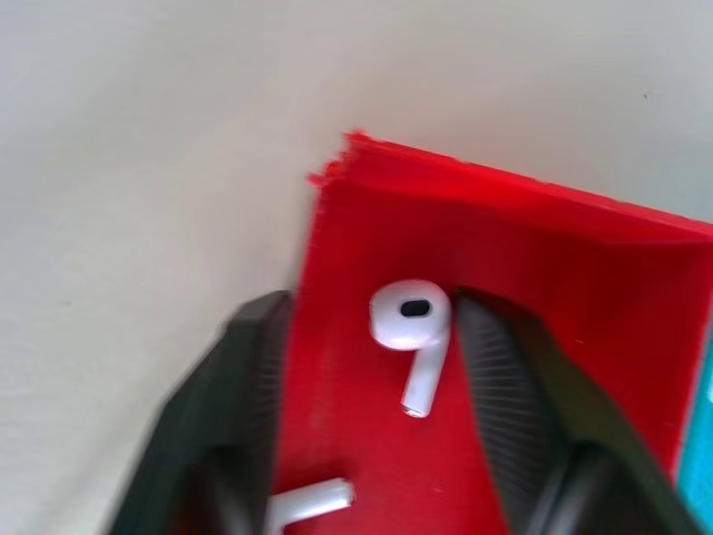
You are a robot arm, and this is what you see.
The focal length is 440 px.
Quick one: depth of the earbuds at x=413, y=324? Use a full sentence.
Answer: Relative to the camera, the earbuds at x=413, y=324 sits at a depth of 0.098 metres.
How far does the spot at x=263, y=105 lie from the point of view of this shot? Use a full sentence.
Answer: The spot at x=263, y=105 appears at a camera distance of 0.102 metres.
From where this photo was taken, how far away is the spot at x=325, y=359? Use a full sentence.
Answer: Measured from the camera, the spot at x=325, y=359 is 0.106 metres away.
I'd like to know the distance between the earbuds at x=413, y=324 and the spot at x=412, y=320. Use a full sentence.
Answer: Measured in 3D, the distance from the earbuds at x=413, y=324 to the spot at x=412, y=320 is 0.001 metres.
